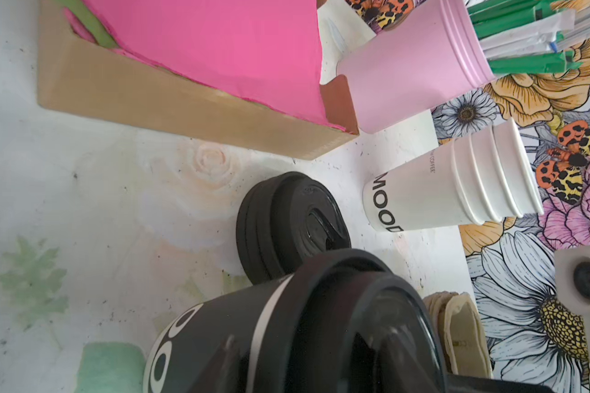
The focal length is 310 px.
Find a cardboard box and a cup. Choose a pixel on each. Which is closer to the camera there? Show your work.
Cardboard box: pixel (93, 82), depth ≈ 13.5 cm
Cup: pixel (420, 65), depth ≈ 33.4 cm
Comparison: 13.5 < 33.4
Closer: cardboard box
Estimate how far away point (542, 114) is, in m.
0.649
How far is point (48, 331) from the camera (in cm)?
12.3
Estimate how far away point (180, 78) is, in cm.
14.7
